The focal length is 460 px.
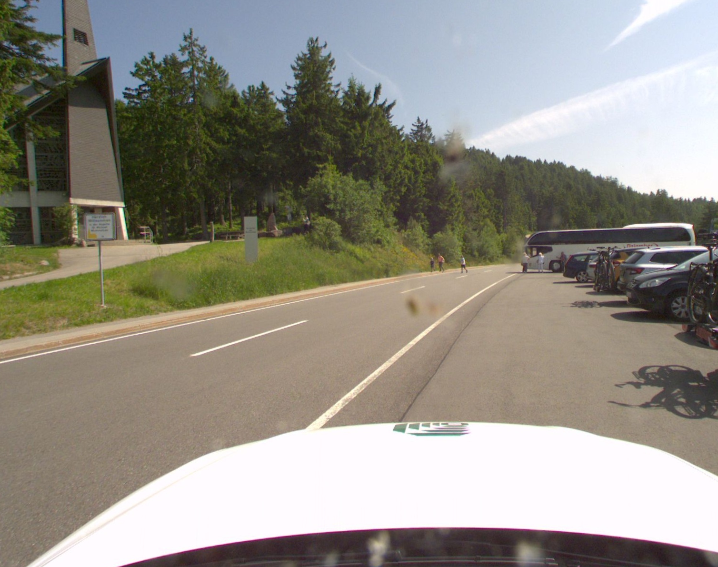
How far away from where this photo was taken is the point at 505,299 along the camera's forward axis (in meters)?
14.5

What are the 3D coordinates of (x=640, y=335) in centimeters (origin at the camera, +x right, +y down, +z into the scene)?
(489, 90, 746)

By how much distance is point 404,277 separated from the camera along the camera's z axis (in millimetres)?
32919

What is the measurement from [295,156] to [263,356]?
46.0 m

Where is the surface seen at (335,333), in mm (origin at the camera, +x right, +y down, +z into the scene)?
(-385, 972, 9636)

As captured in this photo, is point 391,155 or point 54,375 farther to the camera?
point 391,155

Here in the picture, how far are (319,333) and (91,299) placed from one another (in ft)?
29.8

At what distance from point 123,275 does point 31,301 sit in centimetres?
490

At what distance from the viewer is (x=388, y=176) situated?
57225mm

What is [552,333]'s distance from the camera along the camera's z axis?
814 cm

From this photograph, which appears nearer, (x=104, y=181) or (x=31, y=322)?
(x=31, y=322)

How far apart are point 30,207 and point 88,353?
30645 millimetres

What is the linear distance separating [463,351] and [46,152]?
3693 cm

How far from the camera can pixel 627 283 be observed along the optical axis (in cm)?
997

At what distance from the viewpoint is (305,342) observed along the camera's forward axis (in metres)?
8.71

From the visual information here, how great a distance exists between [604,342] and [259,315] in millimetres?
9621

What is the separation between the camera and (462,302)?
14157 mm

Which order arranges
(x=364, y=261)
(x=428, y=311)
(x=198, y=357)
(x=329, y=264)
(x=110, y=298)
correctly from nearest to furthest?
(x=198, y=357)
(x=428, y=311)
(x=110, y=298)
(x=329, y=264)
(x=364, y=261)

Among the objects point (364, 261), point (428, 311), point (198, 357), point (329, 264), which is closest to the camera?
point (198, 357)

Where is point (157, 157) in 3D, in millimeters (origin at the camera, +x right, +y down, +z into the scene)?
(-21114, -13499, 52358)

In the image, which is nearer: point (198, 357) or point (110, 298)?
point (198, 357)

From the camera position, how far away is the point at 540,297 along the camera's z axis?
47.4ft

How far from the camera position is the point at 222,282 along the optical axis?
19605 mm
